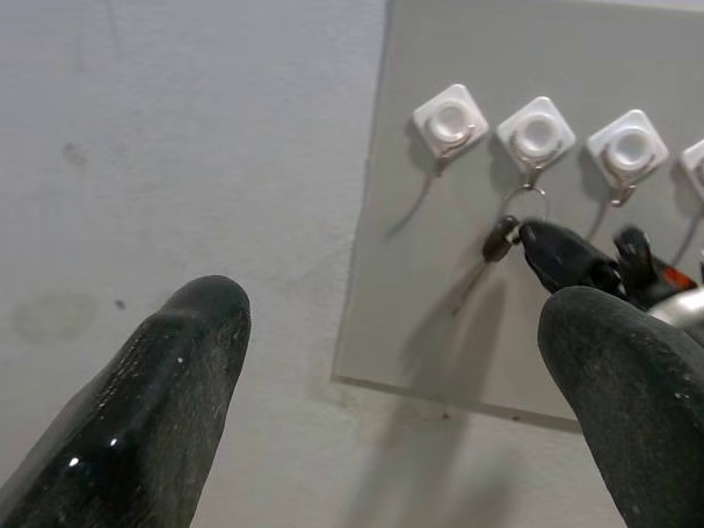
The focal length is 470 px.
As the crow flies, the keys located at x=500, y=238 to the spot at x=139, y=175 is 28.0 cm.
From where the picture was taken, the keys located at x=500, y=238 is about 33.5 cm away.
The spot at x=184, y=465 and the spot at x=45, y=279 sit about 40.2 cm from each other.
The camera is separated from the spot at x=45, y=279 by 39.9 cm.
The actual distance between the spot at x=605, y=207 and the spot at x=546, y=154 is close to 5.5 cm.
